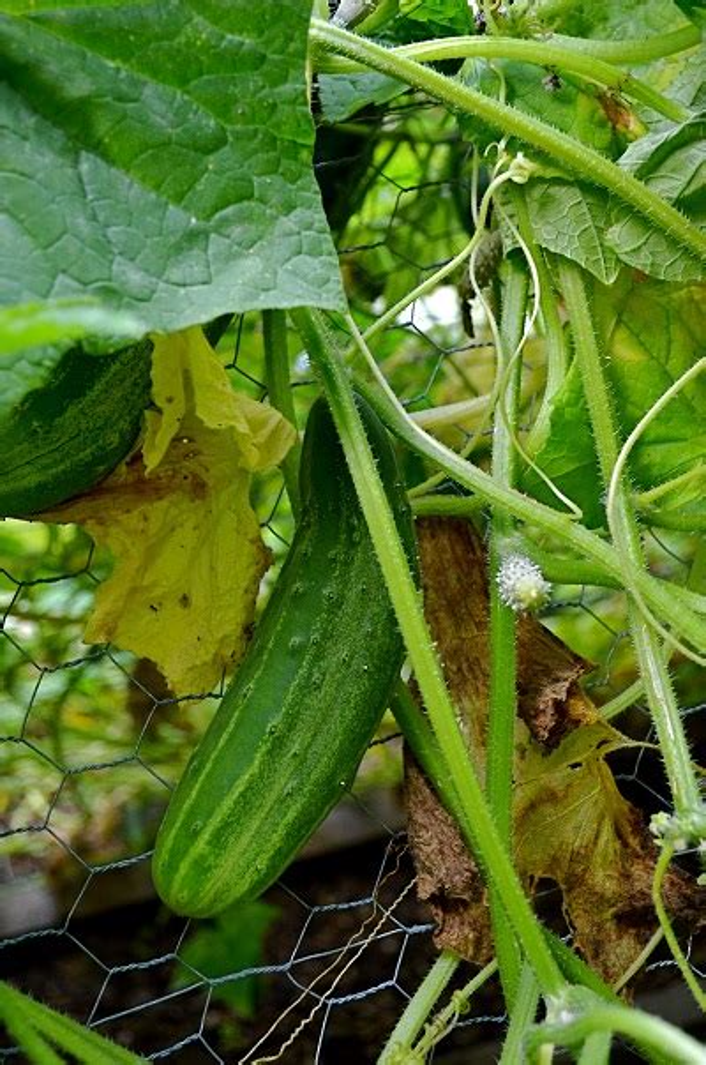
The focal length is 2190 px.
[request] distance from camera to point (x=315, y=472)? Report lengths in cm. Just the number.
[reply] 73.3
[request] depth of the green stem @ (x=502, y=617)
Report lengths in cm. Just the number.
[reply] 72.4
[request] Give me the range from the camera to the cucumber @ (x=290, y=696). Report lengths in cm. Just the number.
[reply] 70.6
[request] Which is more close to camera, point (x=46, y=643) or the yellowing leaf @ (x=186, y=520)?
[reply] yellowing leaf @ (x=186, y=520)
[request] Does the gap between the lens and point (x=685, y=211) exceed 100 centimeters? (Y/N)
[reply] N
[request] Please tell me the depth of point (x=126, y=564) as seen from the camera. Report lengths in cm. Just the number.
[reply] 74.7
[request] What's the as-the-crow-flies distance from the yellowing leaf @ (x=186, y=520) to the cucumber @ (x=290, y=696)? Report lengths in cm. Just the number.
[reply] 8.1
